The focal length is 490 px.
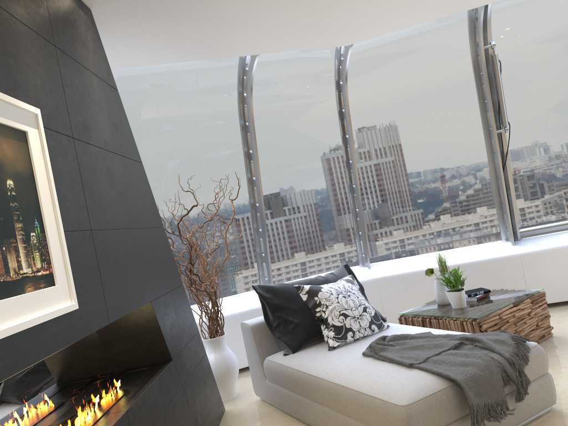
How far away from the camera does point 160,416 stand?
2649 mm

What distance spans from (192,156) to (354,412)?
3.24 m

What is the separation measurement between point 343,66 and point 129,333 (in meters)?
3.58

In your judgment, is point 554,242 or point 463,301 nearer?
point 463,301

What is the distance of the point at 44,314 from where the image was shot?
1.68 m

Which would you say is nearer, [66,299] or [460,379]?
[66,299]

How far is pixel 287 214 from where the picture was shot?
5734 millimetres

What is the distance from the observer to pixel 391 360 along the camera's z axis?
121 inches

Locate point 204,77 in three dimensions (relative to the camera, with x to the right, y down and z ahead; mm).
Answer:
(-795, -1365, 4949)

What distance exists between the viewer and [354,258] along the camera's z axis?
617 cm

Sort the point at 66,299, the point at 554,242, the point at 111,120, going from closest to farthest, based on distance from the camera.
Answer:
the point at 66,299 < the point at 111,120 < the point at 554,242

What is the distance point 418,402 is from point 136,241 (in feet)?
5.81

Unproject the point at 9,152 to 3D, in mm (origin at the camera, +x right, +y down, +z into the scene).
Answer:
(-952, -208, 1704)

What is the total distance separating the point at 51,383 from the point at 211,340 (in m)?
2.11

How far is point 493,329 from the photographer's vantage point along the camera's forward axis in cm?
389

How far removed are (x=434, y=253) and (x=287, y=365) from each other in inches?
117

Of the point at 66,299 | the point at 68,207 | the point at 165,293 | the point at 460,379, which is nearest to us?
the point at 66,299

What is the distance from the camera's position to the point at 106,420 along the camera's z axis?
2161mm

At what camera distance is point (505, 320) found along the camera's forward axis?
3.99 meters

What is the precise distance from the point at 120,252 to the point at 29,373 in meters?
0.69

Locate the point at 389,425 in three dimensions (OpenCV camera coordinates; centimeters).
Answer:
(56, 113, 260)

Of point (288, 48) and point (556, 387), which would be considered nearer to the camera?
point (556, 387)

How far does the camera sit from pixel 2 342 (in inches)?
58.0
